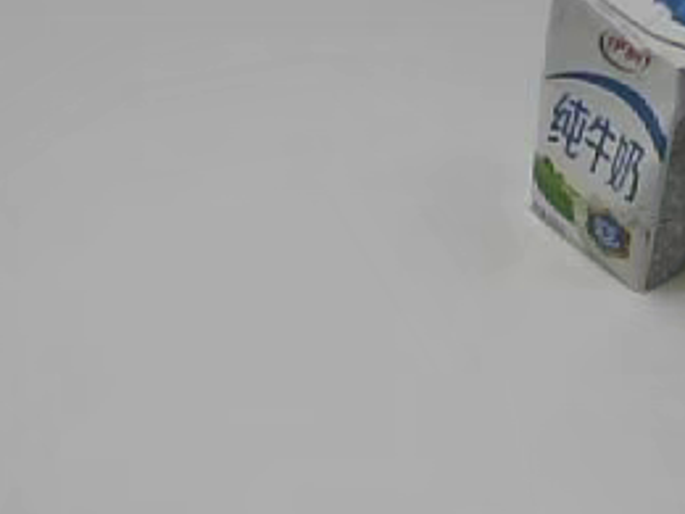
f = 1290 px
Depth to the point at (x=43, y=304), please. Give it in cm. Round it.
The camera is 48 cm from the point at (x=43, y=304).
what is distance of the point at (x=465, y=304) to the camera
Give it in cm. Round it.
It's 48 cm away.
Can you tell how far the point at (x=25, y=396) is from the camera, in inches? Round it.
About 18 in from the camera.
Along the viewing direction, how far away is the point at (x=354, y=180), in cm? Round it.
Its depth is about 53 cm.
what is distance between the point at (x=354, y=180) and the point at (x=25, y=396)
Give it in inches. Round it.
Best guess: 6 in.
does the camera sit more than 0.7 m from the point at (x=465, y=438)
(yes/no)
No.
